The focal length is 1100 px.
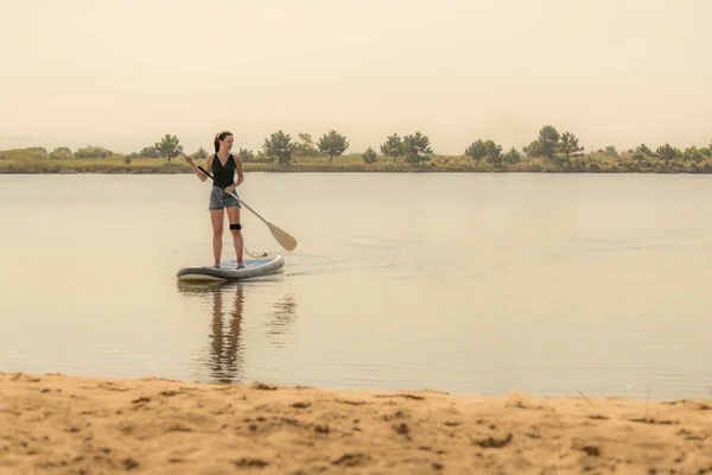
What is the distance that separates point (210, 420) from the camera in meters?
6.77

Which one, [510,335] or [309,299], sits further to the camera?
[309,299]

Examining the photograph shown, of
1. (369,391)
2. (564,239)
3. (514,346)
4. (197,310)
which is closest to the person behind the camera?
(369,391)

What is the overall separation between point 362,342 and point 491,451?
5.19 meters

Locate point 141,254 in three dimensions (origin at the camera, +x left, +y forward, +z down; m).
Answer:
(4.26, 21.91, 0.34)

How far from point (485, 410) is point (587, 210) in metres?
41.4

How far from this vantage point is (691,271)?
1897cm

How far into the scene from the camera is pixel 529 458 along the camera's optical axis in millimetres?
6098

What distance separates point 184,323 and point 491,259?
10.1 metres

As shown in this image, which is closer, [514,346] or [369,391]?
[369,391]

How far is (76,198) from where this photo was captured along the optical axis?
58.8m

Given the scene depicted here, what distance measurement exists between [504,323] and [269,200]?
159 ft

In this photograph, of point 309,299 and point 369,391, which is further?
point 309,299

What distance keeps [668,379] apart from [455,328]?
10.8ft

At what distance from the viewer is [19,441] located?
6312mm

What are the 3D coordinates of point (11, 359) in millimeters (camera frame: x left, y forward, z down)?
(3246, 10367, 1145)

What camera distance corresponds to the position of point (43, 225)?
32188mm

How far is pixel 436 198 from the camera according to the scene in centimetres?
6294

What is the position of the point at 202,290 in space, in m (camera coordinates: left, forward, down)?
(2.19, 15.71, 0.75)

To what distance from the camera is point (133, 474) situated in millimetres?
5883

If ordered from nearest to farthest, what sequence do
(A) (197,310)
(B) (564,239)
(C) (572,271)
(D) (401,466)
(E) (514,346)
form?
(D) (401,466), (E) (514,346), (A) (197,310), (C) (572,271), (B) (564,239)

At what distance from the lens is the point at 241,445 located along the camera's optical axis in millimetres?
6270

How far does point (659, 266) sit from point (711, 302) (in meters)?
5.27
